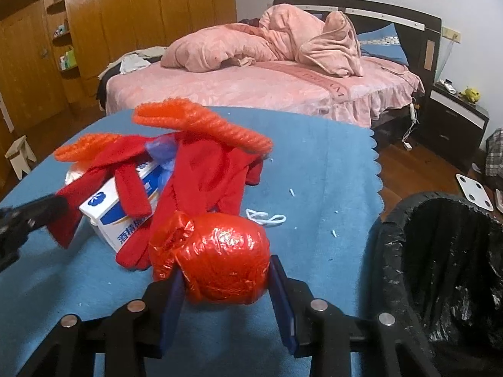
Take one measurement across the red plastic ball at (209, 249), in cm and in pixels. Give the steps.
Physical size: about 4.6 cm
Edges: (208, 302), (211, 212)
Apparent size = sqrt((211 - 208)^2 + (302 - 212)^2) = 90 px
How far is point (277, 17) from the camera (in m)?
0.968
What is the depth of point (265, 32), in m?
1.006
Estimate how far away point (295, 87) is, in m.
0.703
